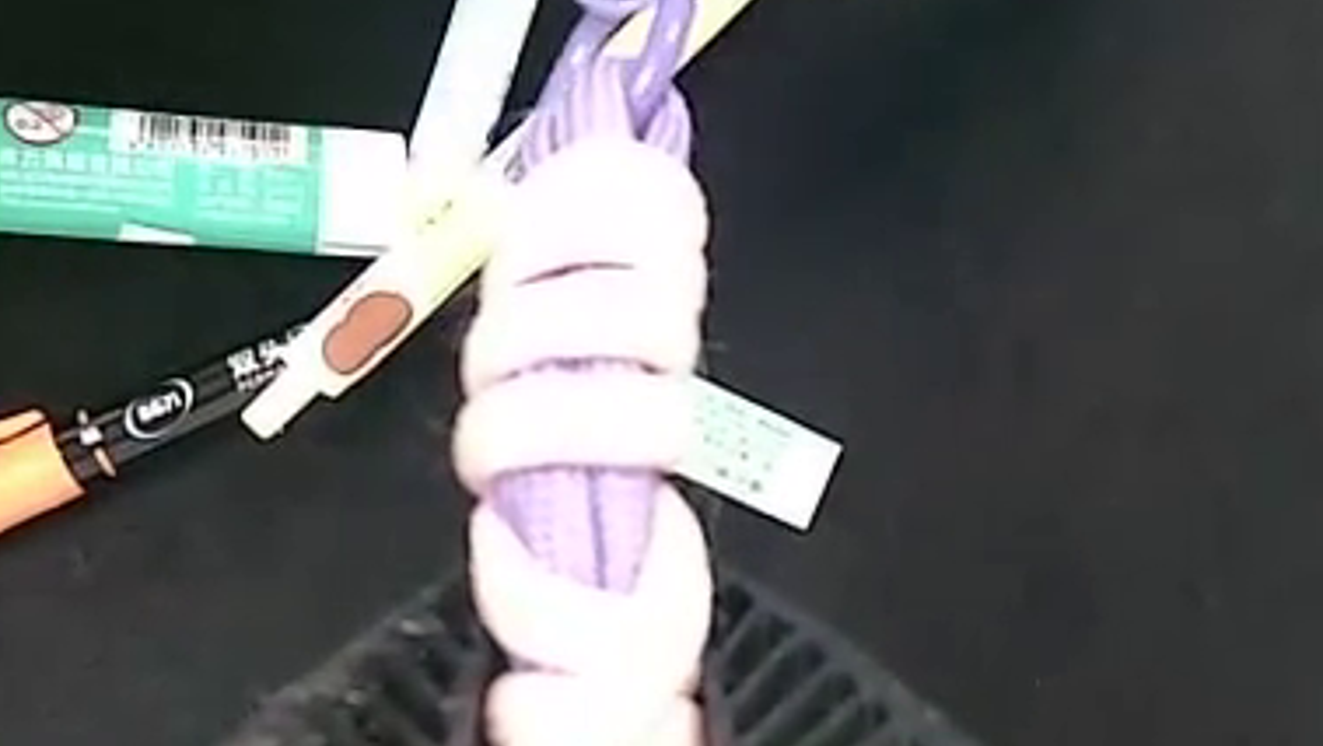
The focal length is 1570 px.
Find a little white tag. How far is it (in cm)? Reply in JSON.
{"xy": [757, 446], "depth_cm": 26.7}
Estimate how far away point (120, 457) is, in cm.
24.3
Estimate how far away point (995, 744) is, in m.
0.289
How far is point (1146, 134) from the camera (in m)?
0.285
